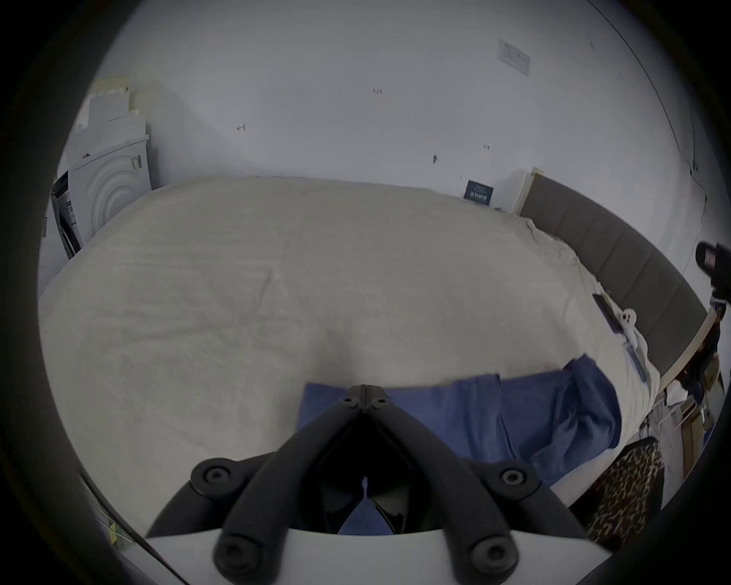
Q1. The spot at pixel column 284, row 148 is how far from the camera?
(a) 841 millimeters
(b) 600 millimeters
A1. (a) 841 millimeters

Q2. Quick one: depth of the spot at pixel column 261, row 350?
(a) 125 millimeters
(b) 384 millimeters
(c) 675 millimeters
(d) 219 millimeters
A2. (d) 219 millimeters

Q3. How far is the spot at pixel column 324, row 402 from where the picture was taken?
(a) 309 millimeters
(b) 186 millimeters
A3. (b) 186 millimeters

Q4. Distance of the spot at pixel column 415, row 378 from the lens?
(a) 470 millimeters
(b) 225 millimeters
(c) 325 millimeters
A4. (b) 225 millimeters

